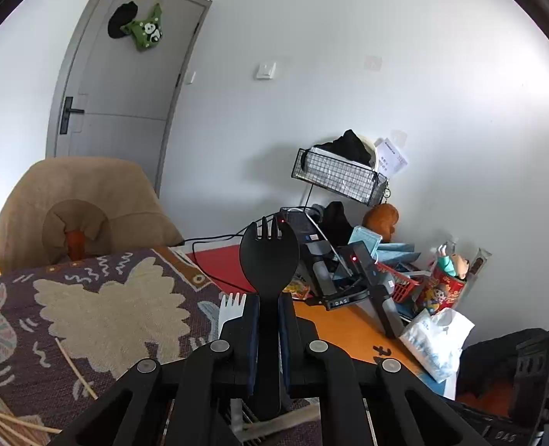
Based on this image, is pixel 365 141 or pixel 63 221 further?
pixel 365 141

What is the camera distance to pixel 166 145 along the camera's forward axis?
1.52m

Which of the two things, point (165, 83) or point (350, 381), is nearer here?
point (350, 381)

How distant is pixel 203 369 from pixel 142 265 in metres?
0.41

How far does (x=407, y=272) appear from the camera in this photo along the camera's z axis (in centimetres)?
57.8

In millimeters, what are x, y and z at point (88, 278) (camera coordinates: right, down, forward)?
(-322, 91, 312)

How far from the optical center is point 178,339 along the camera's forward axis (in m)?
0.28

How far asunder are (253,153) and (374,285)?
2.580 feet

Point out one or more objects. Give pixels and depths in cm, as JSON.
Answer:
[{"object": "black plastic spork", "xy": [269, 262], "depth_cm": 12.4}]

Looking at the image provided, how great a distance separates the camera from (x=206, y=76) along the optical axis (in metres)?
1.20

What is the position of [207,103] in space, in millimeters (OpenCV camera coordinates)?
(-377, -689, 1204)

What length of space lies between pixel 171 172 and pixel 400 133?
1389 millimetres

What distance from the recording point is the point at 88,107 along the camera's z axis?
3.225ft

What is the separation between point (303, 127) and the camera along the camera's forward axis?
0.84 m

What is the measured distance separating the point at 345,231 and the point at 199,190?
36.86 inches

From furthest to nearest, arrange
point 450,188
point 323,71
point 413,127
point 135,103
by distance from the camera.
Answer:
point 135,103 → point 323,71 → point 413,127 → point 450,188

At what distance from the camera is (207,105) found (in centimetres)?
120.1

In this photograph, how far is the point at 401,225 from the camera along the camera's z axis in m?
0.65
